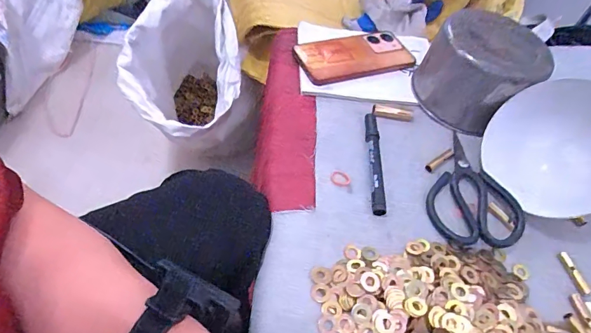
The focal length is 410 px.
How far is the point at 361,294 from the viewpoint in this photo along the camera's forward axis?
34.6 cm

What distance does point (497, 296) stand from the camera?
34.8 cm

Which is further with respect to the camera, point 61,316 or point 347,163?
point 347,163

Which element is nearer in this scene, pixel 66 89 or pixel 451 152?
pixel 451 152

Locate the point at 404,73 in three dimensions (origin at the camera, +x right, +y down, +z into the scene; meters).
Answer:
(0.145, -0.124, 0.540)

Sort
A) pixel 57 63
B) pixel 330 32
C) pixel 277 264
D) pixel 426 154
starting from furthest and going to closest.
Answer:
pixel 57 63
pixel 330 32
pixel 426 154
pixel 277 264

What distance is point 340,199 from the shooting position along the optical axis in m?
0.411

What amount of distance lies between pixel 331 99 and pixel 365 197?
14.5 cm

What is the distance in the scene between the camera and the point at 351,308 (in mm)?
341

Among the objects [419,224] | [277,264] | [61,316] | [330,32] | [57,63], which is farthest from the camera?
[57,63]

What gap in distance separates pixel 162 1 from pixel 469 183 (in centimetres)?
55.6

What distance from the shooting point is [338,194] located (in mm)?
415

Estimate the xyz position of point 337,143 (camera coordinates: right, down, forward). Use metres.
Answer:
(0.047, -0.025, 0.453)

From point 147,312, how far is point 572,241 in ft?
1.375

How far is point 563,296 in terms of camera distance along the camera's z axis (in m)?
0.380

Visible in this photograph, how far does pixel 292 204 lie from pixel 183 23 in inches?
20.18

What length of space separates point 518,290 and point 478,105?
0.209 metres

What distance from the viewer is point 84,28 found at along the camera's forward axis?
1127 millimetres

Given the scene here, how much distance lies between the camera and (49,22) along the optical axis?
950mm

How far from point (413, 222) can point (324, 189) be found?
3.76 inches

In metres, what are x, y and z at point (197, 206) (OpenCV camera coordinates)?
(-0.088, 0.036, 0.365)

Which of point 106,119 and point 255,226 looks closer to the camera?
point 255,226

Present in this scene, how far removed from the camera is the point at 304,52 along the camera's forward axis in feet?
1.727
